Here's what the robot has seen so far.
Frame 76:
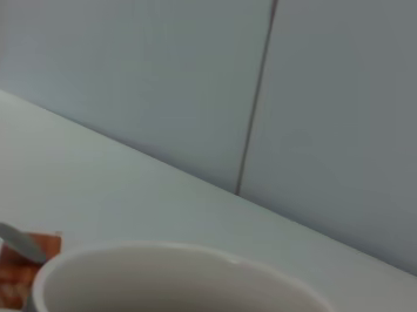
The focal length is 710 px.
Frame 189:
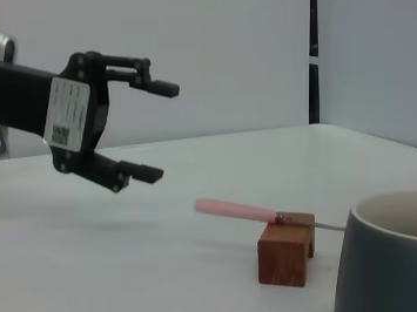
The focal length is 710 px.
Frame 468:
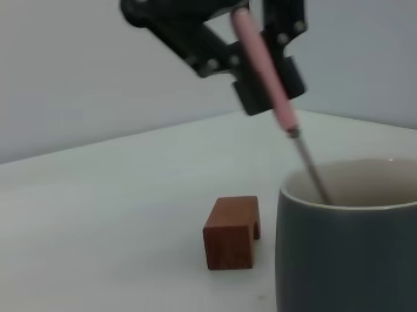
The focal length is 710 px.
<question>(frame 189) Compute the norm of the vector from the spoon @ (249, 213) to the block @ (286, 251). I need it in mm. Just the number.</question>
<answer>51</answer>
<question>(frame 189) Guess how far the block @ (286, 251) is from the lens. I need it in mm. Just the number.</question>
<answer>447</answer>
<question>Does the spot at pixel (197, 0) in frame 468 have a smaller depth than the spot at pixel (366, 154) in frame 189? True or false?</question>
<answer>true</answer>
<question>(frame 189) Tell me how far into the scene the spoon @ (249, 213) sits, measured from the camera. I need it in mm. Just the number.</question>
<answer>489</answer>
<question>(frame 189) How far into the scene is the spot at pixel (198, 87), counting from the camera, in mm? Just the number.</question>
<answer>908</answer>
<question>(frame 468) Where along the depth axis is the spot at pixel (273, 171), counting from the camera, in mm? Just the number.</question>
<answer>672</answer>
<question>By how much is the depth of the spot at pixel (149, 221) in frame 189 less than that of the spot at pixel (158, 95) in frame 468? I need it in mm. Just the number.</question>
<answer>335</answer>
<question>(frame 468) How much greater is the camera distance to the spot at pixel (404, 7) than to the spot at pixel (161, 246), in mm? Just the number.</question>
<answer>216</answer>
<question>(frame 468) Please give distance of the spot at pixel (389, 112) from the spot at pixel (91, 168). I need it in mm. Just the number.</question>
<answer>334</answer>
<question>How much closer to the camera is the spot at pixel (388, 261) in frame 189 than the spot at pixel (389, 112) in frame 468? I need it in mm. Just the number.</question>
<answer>501</answer>
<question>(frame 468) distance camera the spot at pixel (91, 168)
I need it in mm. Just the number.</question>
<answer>768</answer>
